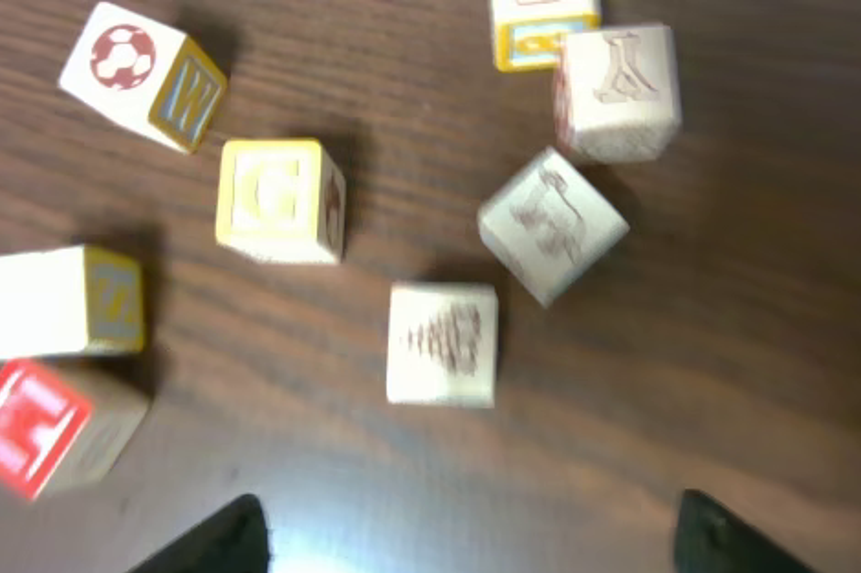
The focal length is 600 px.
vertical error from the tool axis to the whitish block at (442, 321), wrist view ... 0.4 cm up.
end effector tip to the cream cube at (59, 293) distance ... 14.5 cm.
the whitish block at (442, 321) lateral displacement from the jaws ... 0.5 cm to the left.
